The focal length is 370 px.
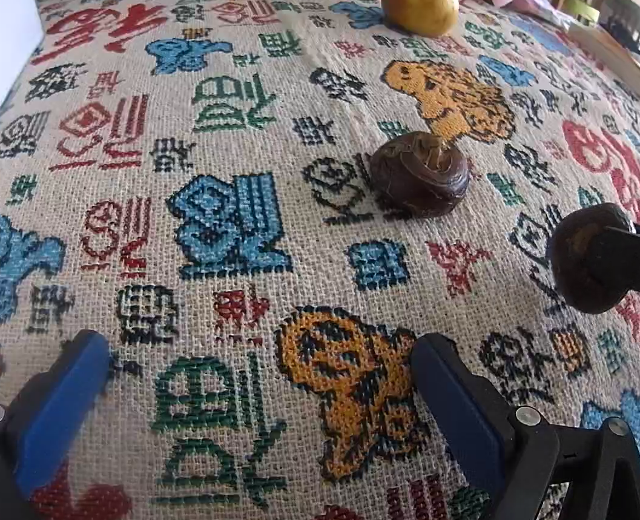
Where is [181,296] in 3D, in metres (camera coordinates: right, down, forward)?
(-0.047, 0.013, 0.121)

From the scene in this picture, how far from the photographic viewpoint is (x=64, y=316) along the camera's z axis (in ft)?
0.355

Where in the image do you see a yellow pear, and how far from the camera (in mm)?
(421, 4), 240 mm

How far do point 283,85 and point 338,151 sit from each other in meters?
0.061

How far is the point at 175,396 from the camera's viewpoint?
0.103m

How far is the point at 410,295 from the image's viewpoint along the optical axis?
134 mm

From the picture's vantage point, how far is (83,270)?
0.119 m

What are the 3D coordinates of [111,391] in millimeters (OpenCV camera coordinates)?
(-64, 43, 99)

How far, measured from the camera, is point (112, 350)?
0.350ft

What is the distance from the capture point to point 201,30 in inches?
9.15

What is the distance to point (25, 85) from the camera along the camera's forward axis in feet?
0.589

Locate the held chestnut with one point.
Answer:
(581, 263)

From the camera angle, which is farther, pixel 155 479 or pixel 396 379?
pixel 396 379

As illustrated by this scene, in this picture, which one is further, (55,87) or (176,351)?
(55,87)

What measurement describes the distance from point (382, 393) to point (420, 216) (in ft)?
0.244

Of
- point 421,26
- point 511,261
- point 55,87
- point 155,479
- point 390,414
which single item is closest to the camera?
point 155,479

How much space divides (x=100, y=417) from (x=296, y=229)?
9.8 cm

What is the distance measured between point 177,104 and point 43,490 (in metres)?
0.189

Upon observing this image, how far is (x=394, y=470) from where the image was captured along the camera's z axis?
0.101 m
